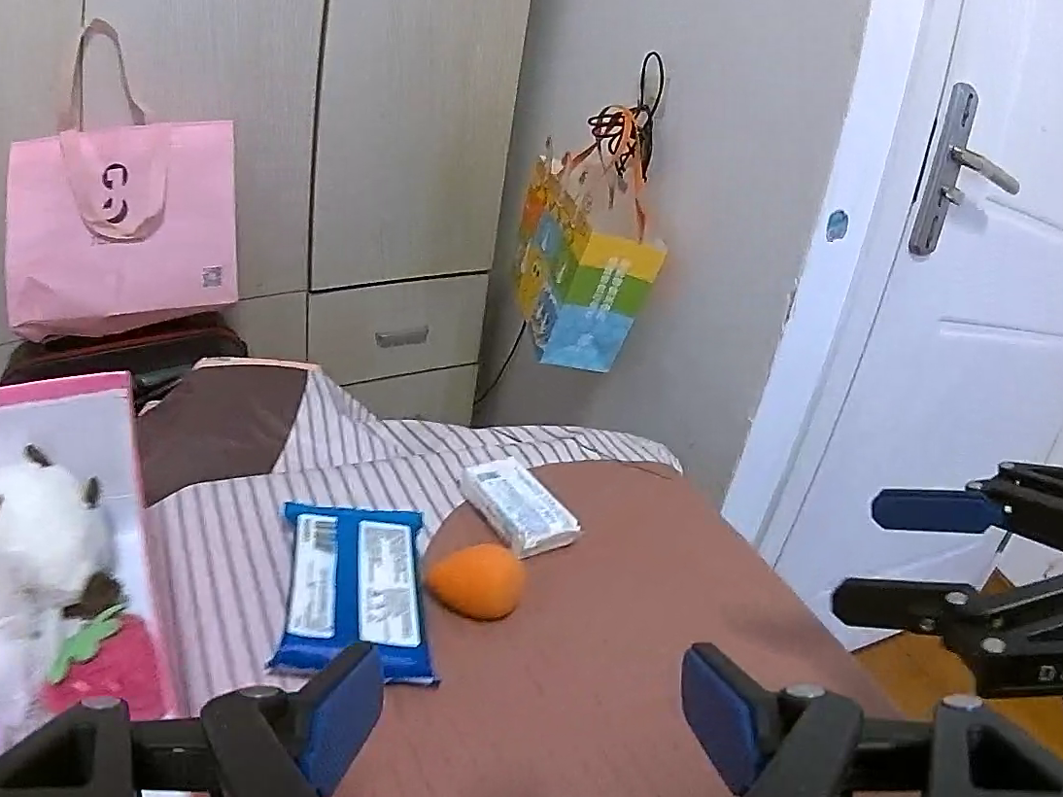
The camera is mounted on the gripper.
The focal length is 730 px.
The answer for where the pink tote bag at 120,223 is vertically in the image relative to the orange soft ball at 477,582 is up.
Compared with the orange soft ball at 477,582, the pink tote bag at 120,223 is, in distance from the camera, farther.
If the orange soft ball at 477,582 were picked up and set down at the pink tote bag at 120,223, it would have traveled across the image to the left.
